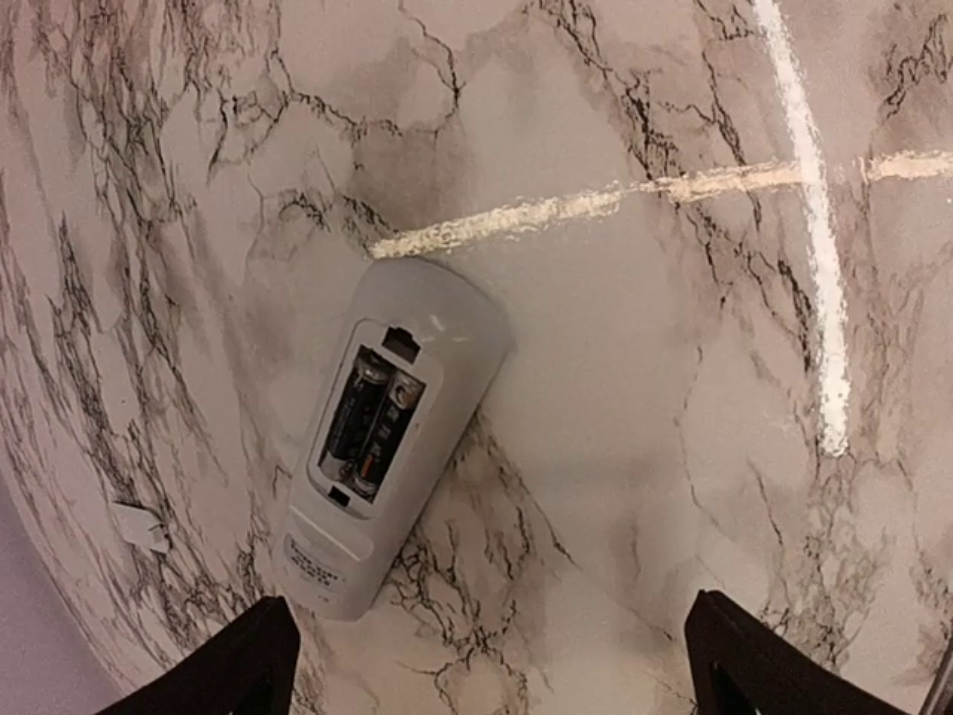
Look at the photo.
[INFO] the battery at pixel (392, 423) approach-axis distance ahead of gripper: 5.4 centimetres
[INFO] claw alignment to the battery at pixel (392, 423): 2.7 centimetres to the left; 1.7 centimetres up
